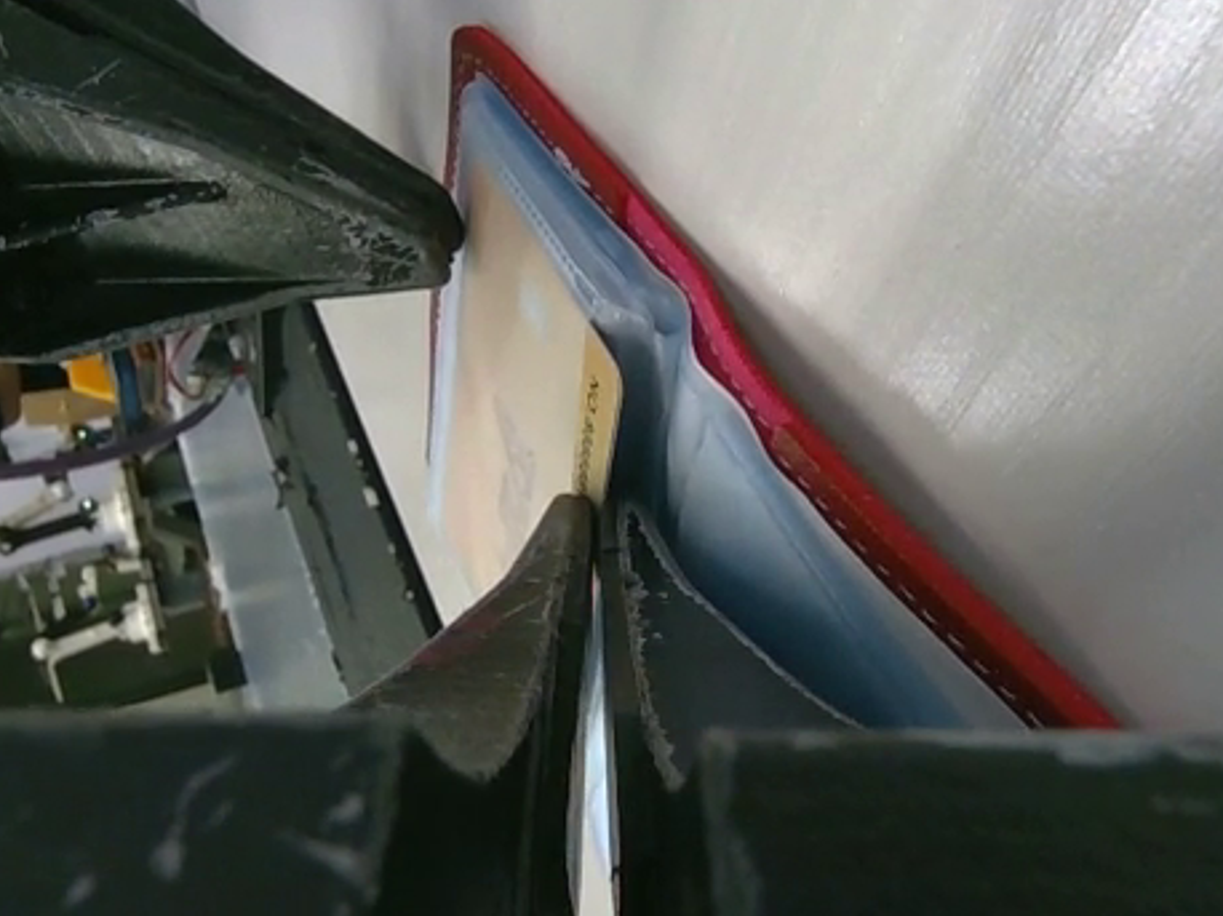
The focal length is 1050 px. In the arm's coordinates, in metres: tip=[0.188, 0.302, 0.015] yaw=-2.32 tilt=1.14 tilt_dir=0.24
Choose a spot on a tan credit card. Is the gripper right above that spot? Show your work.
Tan credit card: at (535, 407)
Spot straight below the gripper: (644, 505)
Offset right in the picture ≈ -0.017 m
Offset up in the picture ≈ 0.012 m
Picture right, in the arm's axes = (cos(yaw), sin(yaw)) = (cos(-2.32), sin(-2.32)) = (-0.681, -0.732)
Picture up, in the arm's axes = (-sin(yaw), cos(yaw)) = (0.732, -0.681)
Move = offset right * picture right + offset up * picture up = -0.017 * (-0.681, -0.732) + 0.012 * (0.732, -0.681) = (0.020, 0.004) m
Target = tip + move = (0.188, 0.302) + (0.020, 0.004) = (0.208, 0.306) m
Length of the move = sqrt(0.020^2 + 0.004^2) = 0.02040 m
Lined up (within 0.02 m)? 0.02040 >= 0.02, so no
